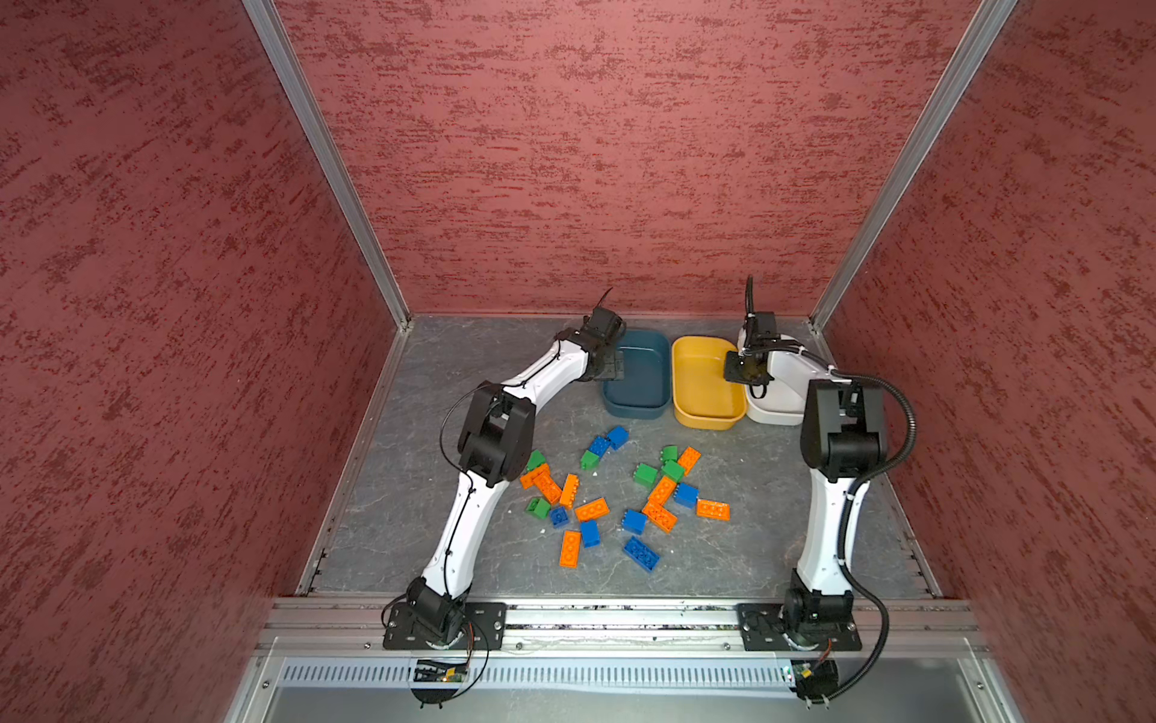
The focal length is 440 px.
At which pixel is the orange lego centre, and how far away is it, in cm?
(586, 513), 88.3 cm
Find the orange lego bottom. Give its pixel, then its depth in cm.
(570, 544), 84.3 cm
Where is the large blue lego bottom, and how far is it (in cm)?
(635, 548), 84.6 cm
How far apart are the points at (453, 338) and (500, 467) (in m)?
0.663
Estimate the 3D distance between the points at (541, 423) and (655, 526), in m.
0.344
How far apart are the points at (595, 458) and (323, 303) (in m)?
0.659
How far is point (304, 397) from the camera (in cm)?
85.5
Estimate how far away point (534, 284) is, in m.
1.185
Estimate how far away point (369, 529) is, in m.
0.872
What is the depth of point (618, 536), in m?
0.861
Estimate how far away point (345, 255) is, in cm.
100.0
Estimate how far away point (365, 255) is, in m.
1.084
